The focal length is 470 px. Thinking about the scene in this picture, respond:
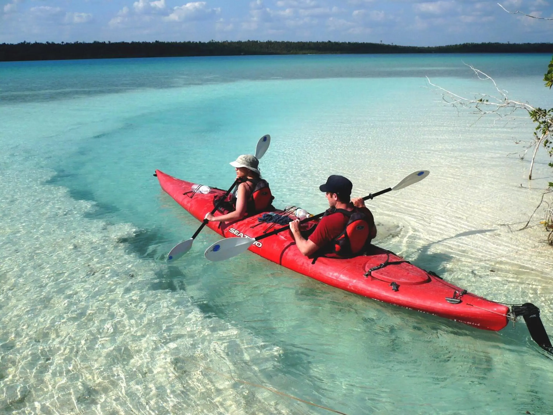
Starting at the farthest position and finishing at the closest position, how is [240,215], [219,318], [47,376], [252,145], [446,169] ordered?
[252,145]
[446,169]
[240,215]
[219,318]
[47,376]

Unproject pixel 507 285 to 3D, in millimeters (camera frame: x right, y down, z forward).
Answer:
(2321, 785, 4723)

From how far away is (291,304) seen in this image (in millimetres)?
4645

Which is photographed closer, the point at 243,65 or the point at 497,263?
the point at 497,263

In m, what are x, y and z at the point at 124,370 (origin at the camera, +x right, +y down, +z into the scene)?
(-1.21, 1.30, 3.75)

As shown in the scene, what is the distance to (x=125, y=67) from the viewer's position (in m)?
46.3

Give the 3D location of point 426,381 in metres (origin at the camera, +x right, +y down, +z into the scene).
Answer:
(1.14, 1.33, 3.59)

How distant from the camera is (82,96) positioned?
21.3 meters

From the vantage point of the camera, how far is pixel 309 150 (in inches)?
419

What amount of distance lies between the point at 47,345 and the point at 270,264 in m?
2.42

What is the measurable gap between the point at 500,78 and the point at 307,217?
84.9ft

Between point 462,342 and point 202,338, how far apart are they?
2.23 meters

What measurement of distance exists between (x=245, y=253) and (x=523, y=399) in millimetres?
3298

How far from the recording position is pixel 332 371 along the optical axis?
3744 mm

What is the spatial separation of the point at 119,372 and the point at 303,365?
4.83ft

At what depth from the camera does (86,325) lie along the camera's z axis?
4328 millimetres

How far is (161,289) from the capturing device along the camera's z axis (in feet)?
16.3

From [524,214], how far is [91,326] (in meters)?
5.65

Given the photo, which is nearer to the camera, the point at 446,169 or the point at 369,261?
the point at 369,261

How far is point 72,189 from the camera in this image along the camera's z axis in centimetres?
836

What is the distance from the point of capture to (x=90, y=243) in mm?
6047

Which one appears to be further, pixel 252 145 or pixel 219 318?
pixel 252 145

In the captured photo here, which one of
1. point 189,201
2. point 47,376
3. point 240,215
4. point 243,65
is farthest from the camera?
point 243,65
